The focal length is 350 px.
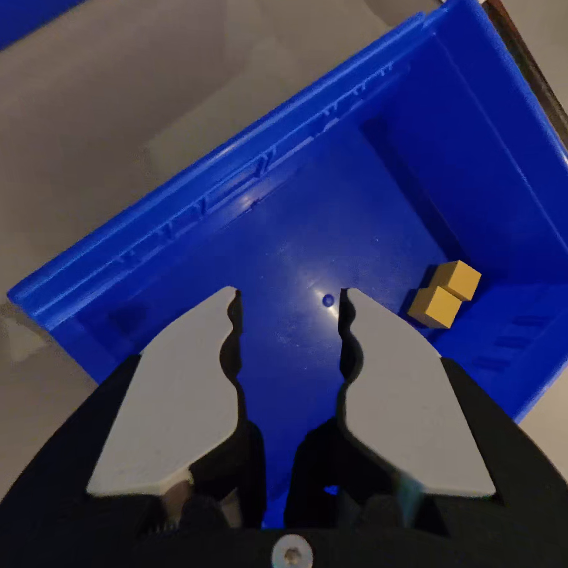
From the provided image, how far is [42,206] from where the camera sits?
0.779ft

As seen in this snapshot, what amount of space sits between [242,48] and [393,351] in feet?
0.91

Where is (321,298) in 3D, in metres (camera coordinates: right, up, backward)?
(0.031, -0.013, -0.277)

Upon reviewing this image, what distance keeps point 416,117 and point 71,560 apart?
308 mm

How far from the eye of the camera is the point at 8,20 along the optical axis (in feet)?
0.75

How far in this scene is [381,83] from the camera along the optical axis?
0.24m

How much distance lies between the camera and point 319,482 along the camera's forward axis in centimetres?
28.8

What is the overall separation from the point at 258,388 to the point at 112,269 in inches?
5.25

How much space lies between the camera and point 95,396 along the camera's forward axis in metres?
0.08

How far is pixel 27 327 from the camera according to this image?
8.94 inches

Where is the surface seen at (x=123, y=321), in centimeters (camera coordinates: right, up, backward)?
(-10.8, -2.7, -23.9)

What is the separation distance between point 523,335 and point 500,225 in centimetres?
8.8

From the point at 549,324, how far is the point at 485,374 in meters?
0.06

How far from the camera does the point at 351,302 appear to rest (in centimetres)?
11.7

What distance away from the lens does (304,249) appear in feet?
0.91

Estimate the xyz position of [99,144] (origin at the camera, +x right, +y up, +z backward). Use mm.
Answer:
(-123, 92, -250)

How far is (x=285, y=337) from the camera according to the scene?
10.48 inches
